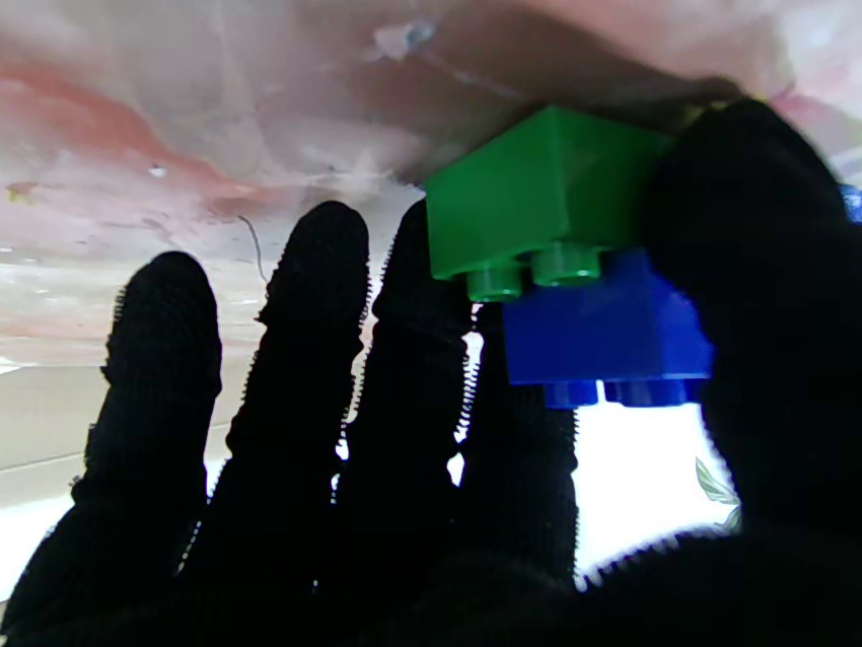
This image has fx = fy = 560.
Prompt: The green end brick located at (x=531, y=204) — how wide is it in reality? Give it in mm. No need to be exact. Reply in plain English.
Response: A gripper closing on the green end brick located at (x=531, y=204) needs an opening of about 34 millimeters.

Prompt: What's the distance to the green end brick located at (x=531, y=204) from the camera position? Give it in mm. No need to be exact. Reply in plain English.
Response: The estimated depth of the green end brick located at (x=531, y=204) from the camera is 78 millimeters.

